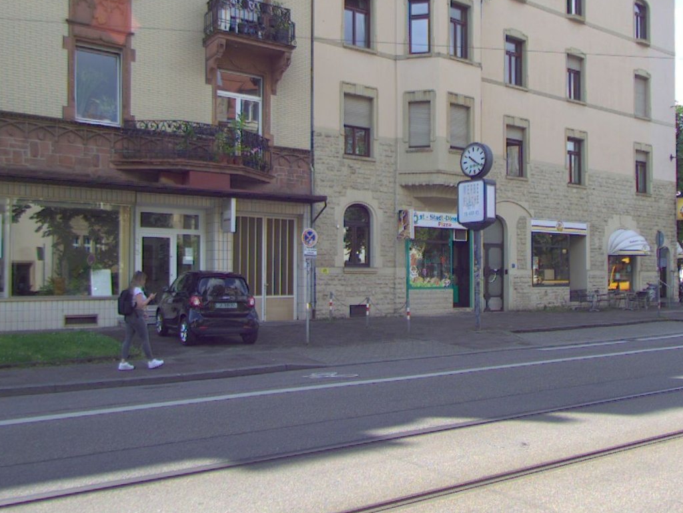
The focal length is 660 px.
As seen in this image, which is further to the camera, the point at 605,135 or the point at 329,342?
the point at 605,135

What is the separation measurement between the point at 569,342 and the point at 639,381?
23.3ft

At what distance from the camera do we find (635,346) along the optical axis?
14477 mm

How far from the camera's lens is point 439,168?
72.8ft

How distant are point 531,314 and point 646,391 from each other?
1393 cm

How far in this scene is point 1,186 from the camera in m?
15.6

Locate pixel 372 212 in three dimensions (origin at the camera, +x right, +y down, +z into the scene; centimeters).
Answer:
(105, -140, 2199)

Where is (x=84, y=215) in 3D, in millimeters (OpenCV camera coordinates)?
(-8482, -1307, 21698)

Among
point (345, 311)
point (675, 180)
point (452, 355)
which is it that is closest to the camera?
point (452, 355)

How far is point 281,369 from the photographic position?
1109 centimetres

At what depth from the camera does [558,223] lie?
27.4 metres

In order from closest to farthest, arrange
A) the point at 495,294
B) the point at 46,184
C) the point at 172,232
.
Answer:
1. the point at 46,184
2. the point at 172,232
3. the point at 495,294

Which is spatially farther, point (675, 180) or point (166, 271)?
point (675, 180)

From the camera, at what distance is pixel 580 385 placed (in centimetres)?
881

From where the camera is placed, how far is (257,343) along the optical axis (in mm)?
13959

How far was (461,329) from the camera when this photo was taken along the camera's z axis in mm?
17567

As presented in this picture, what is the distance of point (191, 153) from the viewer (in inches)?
722

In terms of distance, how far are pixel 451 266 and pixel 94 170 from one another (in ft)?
43.2

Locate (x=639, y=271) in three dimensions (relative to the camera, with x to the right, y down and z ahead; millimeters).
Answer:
(13944, 661, 30741)

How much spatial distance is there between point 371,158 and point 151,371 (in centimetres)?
1299

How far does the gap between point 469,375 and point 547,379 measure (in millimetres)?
1164

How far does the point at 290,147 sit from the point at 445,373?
11.6m

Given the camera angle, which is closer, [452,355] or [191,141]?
[452,355]
